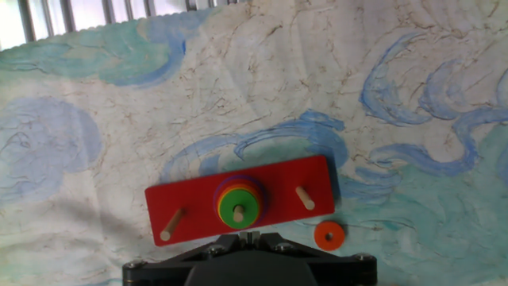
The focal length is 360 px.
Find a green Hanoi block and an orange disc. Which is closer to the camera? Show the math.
Green Hanoi block: at (238, 208), depth ≈ 30.6 cm
Orange disc: at (328, 234), depth ≈ 36.0 cm
Compare the depths: 30.6 < 36.0
Closer: green Hanoi block
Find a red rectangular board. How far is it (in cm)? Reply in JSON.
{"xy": [281, 194], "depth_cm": 34.8}
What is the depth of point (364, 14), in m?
0.350
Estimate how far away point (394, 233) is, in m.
0.362
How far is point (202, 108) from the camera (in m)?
0.353
